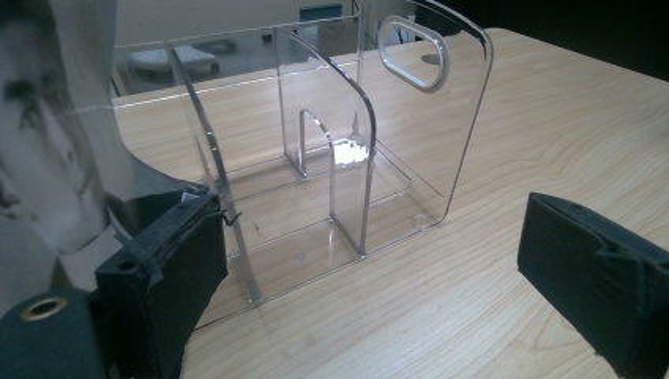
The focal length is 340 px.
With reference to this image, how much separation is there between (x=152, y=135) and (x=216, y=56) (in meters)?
0.161

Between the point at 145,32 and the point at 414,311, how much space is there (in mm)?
1463

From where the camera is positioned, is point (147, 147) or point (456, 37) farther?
point (147, 147)

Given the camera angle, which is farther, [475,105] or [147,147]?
[147,147]

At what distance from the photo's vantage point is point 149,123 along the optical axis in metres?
0.388

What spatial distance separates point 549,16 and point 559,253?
1605 mm

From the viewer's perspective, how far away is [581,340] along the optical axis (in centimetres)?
20.8

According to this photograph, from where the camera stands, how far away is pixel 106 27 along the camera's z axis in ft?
0.643

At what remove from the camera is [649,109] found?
437 millimetres

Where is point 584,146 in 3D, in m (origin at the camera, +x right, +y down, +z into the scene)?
(0.272, -0.047, 0.370)

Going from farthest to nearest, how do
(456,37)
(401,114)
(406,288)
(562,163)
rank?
(562,163) → (401,114) → (406,288) → (456,37)

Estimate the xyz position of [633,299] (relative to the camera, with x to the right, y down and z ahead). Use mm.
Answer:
(53, 20, 61)

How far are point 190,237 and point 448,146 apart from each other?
209 mm

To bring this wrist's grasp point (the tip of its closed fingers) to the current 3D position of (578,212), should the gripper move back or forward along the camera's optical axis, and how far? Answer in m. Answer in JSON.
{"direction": "back", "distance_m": 0.037}

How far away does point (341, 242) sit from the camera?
0.262 m

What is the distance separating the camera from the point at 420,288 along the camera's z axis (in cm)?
23.4

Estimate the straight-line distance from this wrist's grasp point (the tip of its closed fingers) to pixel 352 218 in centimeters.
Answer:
12.7

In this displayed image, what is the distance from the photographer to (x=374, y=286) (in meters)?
0.235

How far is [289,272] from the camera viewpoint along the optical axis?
0.240 meters

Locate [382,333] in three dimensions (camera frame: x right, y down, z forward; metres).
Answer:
(0.029, 0.089, 0.209)

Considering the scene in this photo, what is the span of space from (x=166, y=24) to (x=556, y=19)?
148.4 centimetres

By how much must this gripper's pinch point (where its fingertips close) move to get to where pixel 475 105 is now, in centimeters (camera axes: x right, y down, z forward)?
(7.7, -5.9, 9.6)

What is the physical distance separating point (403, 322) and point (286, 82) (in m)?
0.199

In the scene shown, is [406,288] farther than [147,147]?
No

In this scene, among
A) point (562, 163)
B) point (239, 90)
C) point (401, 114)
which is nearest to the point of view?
point (401, 114)

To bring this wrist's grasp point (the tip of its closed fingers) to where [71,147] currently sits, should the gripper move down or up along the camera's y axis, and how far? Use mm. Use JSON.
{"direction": "up", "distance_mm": 28}

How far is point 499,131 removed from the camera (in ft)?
1.279
